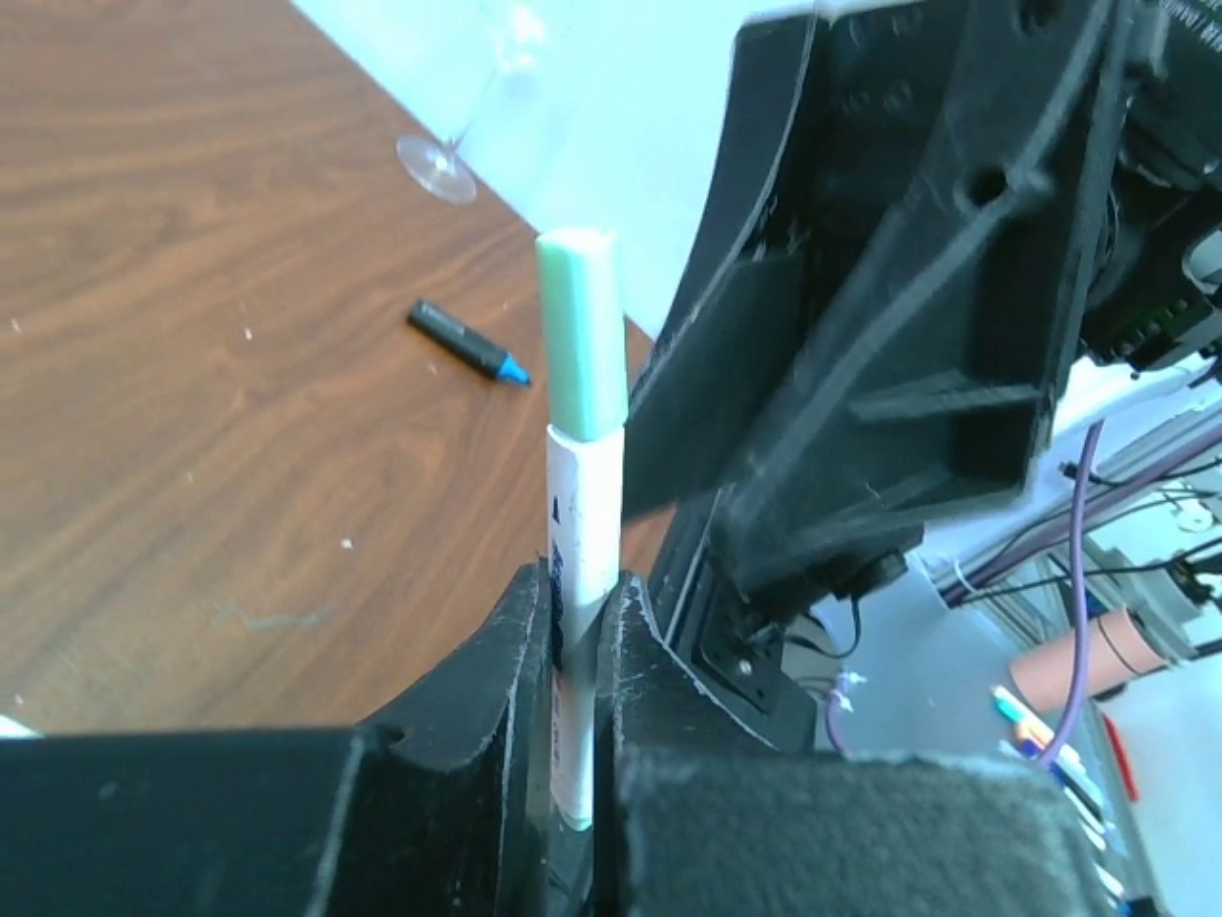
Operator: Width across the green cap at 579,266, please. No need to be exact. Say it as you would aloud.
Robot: twelve millimetres
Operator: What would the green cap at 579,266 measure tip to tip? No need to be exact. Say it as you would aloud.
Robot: thirty-one millimetres
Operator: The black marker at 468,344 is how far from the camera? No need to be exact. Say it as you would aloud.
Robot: five hundred twenty-one millimetres
